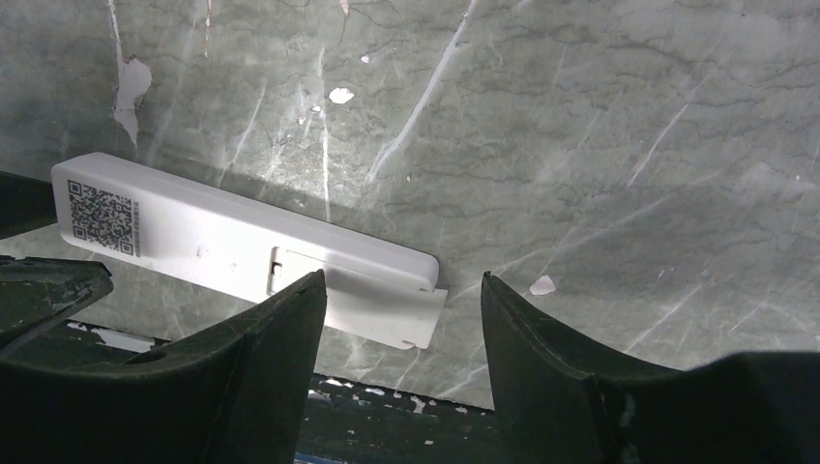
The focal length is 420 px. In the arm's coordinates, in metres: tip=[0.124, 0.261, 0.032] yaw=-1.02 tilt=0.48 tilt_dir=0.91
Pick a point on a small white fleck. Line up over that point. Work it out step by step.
Small white fleck: pixel (339, 96)
Going straight down, the gripper lands at: (404, 274)
Offset right in the image ≈ -0.026 m
Offset up in the image ≈ 0.061 m
Image right, in the arm's axes = (cos(yaw), sin(yaw)) = (cos(-1.02), sin(-1.02)) = (0.523, -0.852)
Image up, in the arm's axes = (-sin(yaw), cos(yaw)) = (0.852, 0.523)
Move = offset right · image right + offset up · image up = -0.026 · (0.523, -0.852) + 0.061 · (0.852, 0.523) = (0.038, 0.054) m
Goal = tip + move = (0.124, 0.261) + (0.038, 0.054) = (0.162, 0.315) m
Distance to move = √(0.038² + 0.054²) = 0.066 m
Already lined up (within 0.02 m)? 0.066 ≥ 0.02, so no
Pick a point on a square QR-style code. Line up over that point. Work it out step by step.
Square QR-style code: pixel (103, 212)
Going straight down, the gripper lands at: (404, 274)
Offset right in the image ≈ -0.115 m
Offset up in the image ≈ 0.020 m
Image right, in the arm's axes = (cos(yaw), sin(yaw)) = (cos(-1.02), sin(-1.02)) = (0.523, -0.852)
Image up, in the arm's axes = (-sin(yaw), cos(yaw)) = (0.852, 0.523)
Move = offset right · image right + offset up · image up = -0.115 · (0.523, -0.852) + 0.020 · (0.852, 0.523) = (-0.043, 0.108) m
Goal = tip + move = (0.124, 0.261) + (-0.043, 0.108) = (0.081, 0.369) m
Distance to move = √((-0.043)² + 0.108²) = 0.116 m
Already lined up (within 0.02 m)? 0.116 ≥ 0.02, so no
